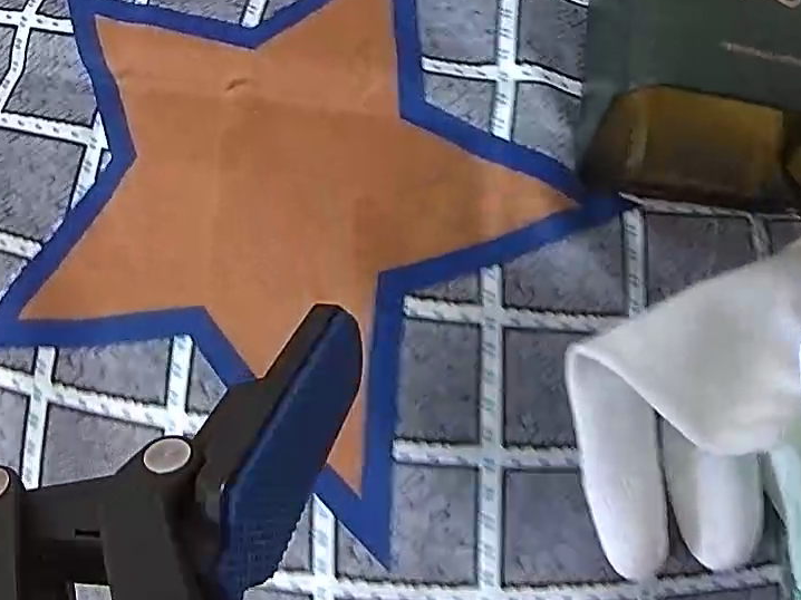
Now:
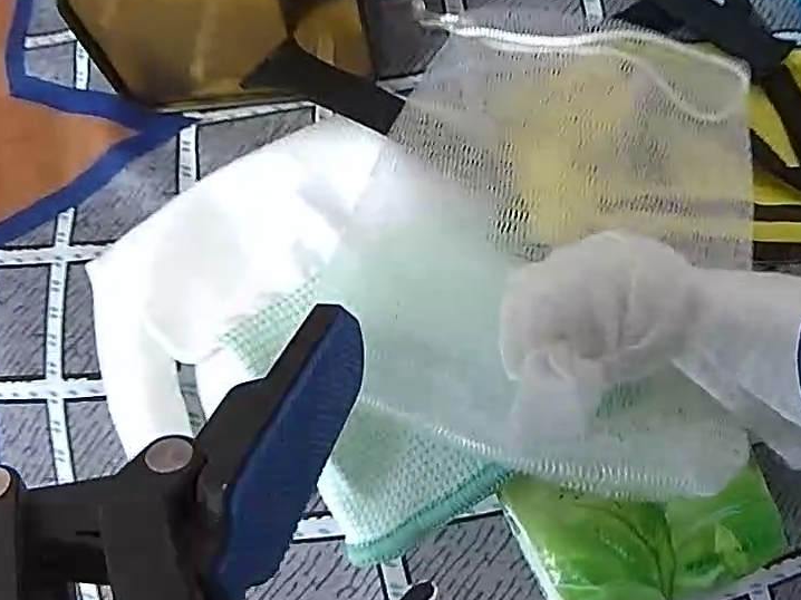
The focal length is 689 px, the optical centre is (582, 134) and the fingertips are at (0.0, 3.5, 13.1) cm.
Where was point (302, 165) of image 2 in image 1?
[800, 289]
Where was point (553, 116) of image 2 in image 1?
out of view
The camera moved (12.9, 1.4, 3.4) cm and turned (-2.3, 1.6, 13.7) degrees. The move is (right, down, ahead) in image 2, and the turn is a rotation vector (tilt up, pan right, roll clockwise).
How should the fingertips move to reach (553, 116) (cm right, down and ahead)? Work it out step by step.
Match in image 1: out of view, so can't triangulate
Estimated depth ≈ 15.5 cm
Right of the camera = (x − centre x) × depth / focal length = (553 − 582) × 15.5 / 689 = -0.7 cm
Down from the camera = (y − centre y) × depth / focal length = (116 − 134) × 15.5 / 689 = -0.4 cm
From the fingertips = (right, down, depth) − fingertips = (-0.7, -0.4, 15.5) − (0.0, 3.5, 13.1) = (-0.7, -3.9, 2.4) cm
Would the fingertips close on that exact spot? no
